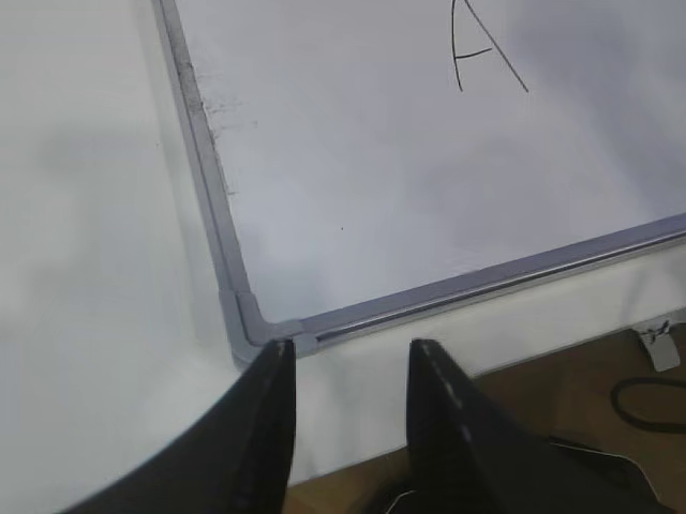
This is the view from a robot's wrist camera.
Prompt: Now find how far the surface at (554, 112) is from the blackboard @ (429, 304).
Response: Around 19.2 cm, point to point.

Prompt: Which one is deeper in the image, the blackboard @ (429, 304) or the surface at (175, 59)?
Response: Looks like the surface at (175, 59).

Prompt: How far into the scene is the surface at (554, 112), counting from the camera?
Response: The depth is 40.7 cm.

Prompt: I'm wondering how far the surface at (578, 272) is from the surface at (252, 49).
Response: Around 29.3 cm.

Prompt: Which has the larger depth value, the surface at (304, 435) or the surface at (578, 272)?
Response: The surface at (578, 272) is further.

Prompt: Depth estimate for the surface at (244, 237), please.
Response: It's roughly 34.3 cm from the lens.

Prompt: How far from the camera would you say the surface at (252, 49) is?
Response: 41.9 cm from the camera.

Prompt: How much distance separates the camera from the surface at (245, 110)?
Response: Estimated at 39.2 cm.

